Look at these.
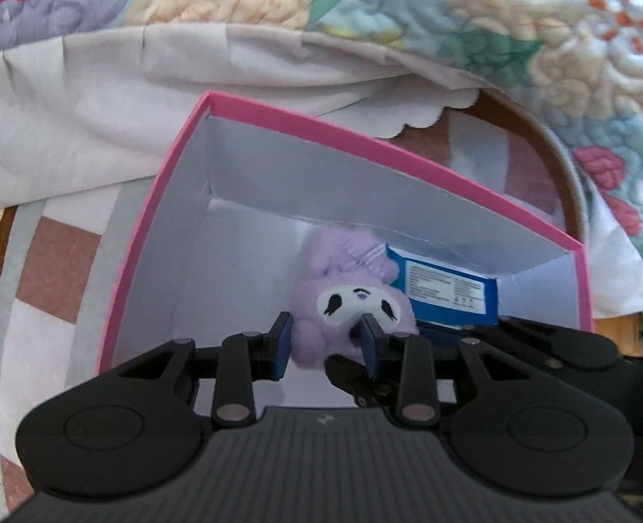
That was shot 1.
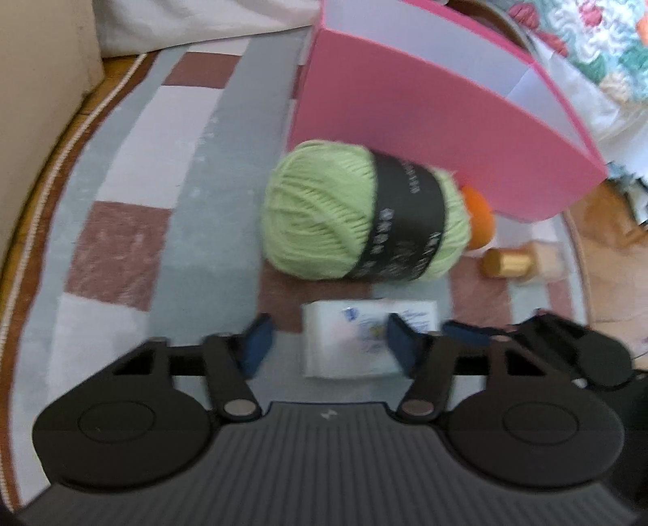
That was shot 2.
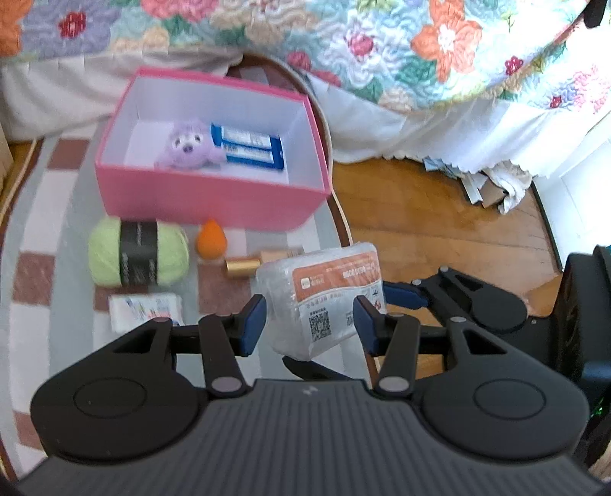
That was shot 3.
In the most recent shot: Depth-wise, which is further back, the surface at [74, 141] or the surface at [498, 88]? surface at [498, 88]
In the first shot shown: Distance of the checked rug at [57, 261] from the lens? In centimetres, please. 17.1
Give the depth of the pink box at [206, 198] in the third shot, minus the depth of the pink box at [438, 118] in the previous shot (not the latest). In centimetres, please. 14.6
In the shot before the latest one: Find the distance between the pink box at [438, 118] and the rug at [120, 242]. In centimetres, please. 21.4
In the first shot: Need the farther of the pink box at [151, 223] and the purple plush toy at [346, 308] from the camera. purple plush toy
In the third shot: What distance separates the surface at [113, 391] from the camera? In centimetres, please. 4.9
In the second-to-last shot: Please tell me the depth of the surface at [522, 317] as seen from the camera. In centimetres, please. 21.7
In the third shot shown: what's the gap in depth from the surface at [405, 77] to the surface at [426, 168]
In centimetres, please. 30.6
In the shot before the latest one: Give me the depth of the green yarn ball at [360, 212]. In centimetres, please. 13.0
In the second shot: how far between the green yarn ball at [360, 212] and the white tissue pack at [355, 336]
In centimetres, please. 6.6
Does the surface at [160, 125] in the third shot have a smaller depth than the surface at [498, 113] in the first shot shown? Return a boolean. false
